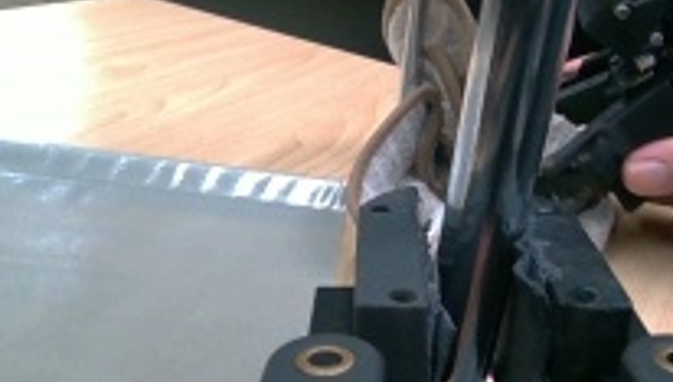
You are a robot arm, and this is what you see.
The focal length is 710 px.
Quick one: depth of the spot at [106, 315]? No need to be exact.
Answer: 27 cm
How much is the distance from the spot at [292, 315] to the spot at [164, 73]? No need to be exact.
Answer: 31 cm
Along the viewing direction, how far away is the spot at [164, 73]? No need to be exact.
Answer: 54 cm
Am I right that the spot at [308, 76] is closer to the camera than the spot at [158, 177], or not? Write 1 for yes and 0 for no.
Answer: 0
